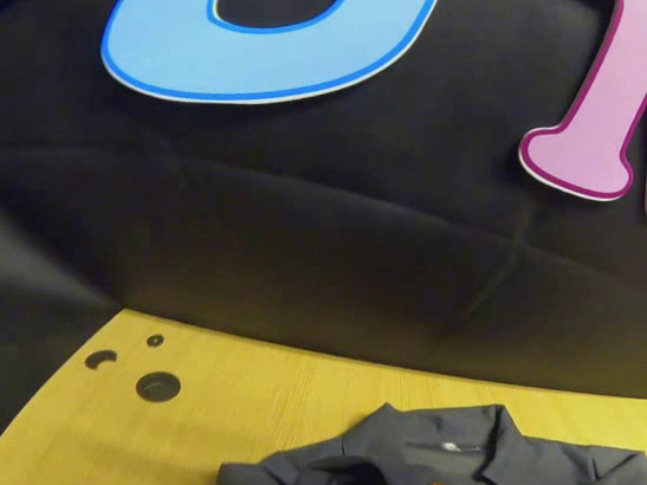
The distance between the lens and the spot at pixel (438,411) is 14.4 inches.
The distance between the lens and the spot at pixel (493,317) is 14.6 inches.
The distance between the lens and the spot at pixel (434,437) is 12.9 inches.
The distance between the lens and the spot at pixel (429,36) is 9.7 inches.
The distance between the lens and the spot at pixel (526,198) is 11.4 inches.
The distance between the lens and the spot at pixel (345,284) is 15.2 inches.
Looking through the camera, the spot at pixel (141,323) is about 19.9 inches away.
